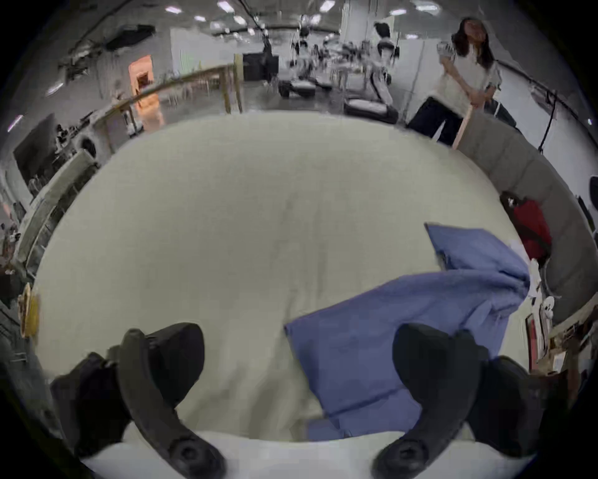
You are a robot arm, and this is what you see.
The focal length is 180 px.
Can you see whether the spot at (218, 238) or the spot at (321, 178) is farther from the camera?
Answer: From the camera's viewpoint, the farther of the spot at (218, 238) and the spot at (321, 178) is the spot at (321, 178).
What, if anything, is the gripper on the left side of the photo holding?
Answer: Nothing visible
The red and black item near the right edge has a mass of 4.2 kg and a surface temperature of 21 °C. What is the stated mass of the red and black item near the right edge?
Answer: The stated mass of the red and black item is 4.2 kg.
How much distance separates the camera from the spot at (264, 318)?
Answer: The depth at the spot at (264, 318) is 18.4 cm.
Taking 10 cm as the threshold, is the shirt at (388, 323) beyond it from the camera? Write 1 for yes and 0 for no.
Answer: 1
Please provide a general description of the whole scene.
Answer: A wide-angle view shows a large pale surface with a rumpled blue cloth item lying on its right side, and two dark grippers at the bottom edge. A person in a light top and dark trousers stands at the upper right beside a grey padded panel. Behind them is a large, brightly lit indoor space containing various equipment.
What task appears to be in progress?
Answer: Handling a piece of fabric, possibly folding it
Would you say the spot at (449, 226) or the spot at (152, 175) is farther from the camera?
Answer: As for the spot at (449, 226) and the spot at (152, 175), the farther away is the spot at (152, 175).
